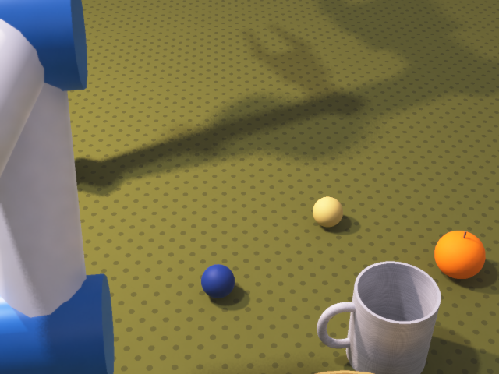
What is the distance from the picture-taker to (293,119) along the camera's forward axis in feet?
3.830

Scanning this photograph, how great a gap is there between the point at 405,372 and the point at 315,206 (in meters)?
0.268

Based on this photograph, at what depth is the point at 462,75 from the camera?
1.283m

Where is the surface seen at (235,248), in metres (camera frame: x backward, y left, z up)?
(-0.929, 0.018, -0.078)

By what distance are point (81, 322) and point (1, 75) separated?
0.190m

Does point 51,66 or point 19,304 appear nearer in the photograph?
point 51,66

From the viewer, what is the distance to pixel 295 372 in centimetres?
77.7

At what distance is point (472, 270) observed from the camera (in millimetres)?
859

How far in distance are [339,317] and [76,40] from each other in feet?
1.551

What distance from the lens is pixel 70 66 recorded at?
50.1 cm

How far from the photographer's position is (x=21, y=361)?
1.736ft

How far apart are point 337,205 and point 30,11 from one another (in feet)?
1.785

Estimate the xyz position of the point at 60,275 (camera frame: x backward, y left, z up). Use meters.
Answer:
(-0.536, 0.140, -0.065)

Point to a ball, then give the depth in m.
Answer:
(217,281), 0.834 m

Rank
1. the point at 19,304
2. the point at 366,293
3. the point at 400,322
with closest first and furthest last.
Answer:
the point at 19,304, the point at 400,322, the point at 366,293

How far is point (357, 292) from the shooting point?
0.736 m

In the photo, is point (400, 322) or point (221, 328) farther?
point (221, 328)

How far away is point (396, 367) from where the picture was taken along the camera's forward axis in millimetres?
745
